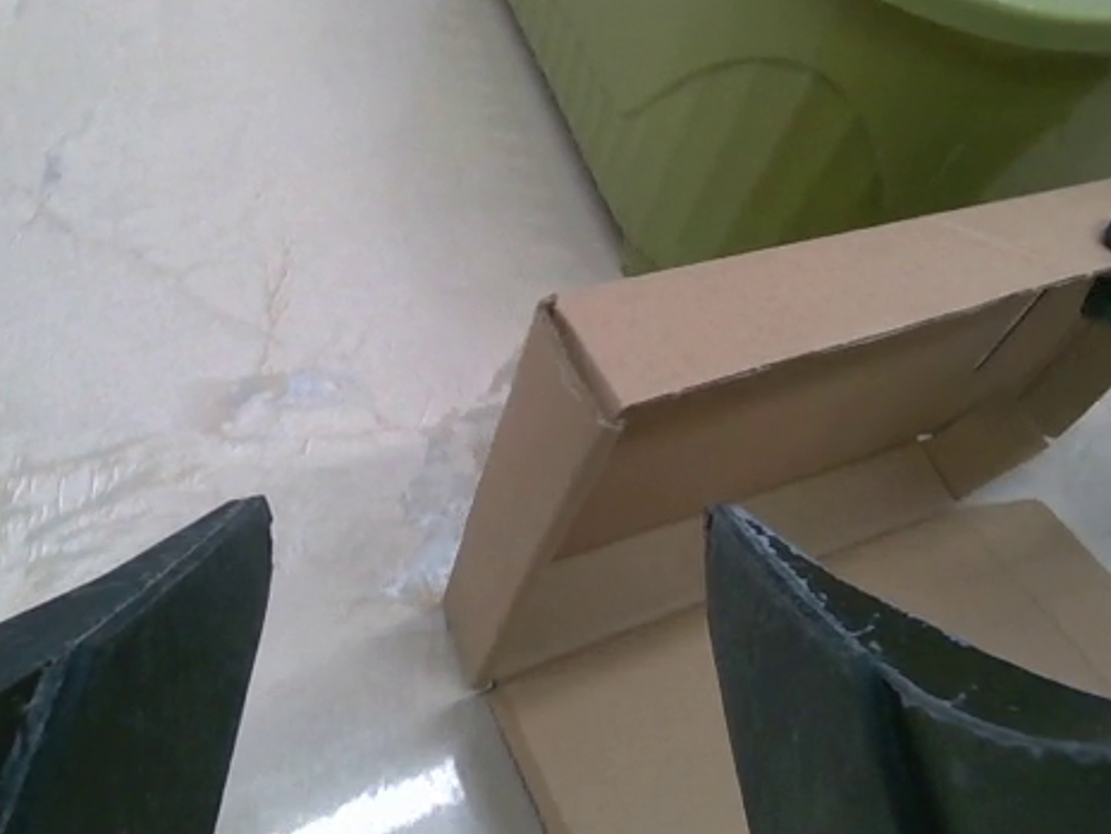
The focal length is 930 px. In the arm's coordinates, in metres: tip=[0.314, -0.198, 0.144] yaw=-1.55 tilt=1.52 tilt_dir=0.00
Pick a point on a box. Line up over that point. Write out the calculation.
Box: pixel (837, 385)
Spot straight below the gripper: (395, 763)
Error right in the picture ≈ 0.117 m
Error up in the picture ≈ 0.096 m
Picture right, in the arm's axes = (cos(yaw), sin(yaw)) = (cos(-1.55), sin(-1.55)) = (0.021, -1.000)
Picture up, in the arm's axes = (-sin(yaw), cos(yaw)) = (1.000, 0.021)
Move = error right · picture right + error up · picture up = 0.117 · (0.021, -1.000) + 0.096 · (1.000, 0.021) = (0.098, -0.115) m
New position = tip + move = (0.314, -0.198) + (0.098, -0.115) = (0.412, -0.313) m
Length of the move = √(0.098² + (-0.115)²) = 0.151 m
Lined up to begin with (within 0.02 m)? 0.151 ≥ 0.02, so no
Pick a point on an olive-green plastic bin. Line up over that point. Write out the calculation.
Olive-green plastic bin: pixel (768, 75)
Spot straight below the gripper: (395, 763)
Error right in the picture ≈ 0.082 m
Error up in the picture ≈ 0.164 m
Picture right, in the arm's axes = (cos(yaw), sin(yaw)) = (cos(-1.55), sin(-1.55)) = (0.021, -1.000)
Picture up, in the arm's axes = (-sin(yaw), cos(yaw)) = (1.000, 0.021)
Move = error right · picture right + error up · picture up = 0.082 · (0.021, -1.000) + 0.164 · (1.000, 0.021) = (0.166, -0.079) m
New position = tip + move = (0.314, -0.198) + (0.166, -0.079) = (0.480, -0.277) m
Length of the move = √(0.166² + (-0.079)²) = 0.184 m
Lined up to begin with (within 0.02 m)? 0.184 ≥ 0.02, so no
